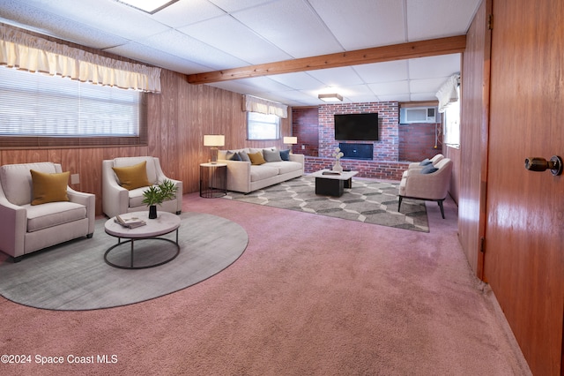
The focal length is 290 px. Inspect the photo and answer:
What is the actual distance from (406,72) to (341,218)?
116 inches

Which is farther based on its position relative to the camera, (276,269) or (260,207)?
(260,207)

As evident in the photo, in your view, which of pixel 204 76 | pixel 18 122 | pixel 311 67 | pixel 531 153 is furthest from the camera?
pixel 204 76

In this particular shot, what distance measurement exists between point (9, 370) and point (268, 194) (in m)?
4.63

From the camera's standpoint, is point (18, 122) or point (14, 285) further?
point (18, 122)

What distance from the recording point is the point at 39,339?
1.63 m

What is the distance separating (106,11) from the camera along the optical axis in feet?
9.32

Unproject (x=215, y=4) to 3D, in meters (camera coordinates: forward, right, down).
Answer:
(2.72, -0.62, -1.70)

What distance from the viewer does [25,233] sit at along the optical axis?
8.71 ft

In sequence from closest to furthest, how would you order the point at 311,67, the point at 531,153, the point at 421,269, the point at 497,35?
1. the point at 531,153
2. the point at 497,35
3. the point at 421,269
4. the point at 311,67

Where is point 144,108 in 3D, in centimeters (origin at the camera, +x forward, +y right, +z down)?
(483, -226, -131)

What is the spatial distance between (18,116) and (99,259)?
2.11 m

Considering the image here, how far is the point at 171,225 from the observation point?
8.84 feet

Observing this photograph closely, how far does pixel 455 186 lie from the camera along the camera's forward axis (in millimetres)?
5156

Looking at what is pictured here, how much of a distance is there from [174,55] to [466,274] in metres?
4.46

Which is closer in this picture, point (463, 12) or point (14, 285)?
point (14, 285)

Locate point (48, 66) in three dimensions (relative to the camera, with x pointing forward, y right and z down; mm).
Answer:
(3467, -2763, -1431)

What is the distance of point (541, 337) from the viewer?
1.24m

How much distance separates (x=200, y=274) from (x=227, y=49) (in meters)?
3.02

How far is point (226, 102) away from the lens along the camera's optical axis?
6.86m

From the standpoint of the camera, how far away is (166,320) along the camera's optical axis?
1820 mm

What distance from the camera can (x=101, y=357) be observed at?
1.51 m

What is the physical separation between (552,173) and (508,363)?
100 cm
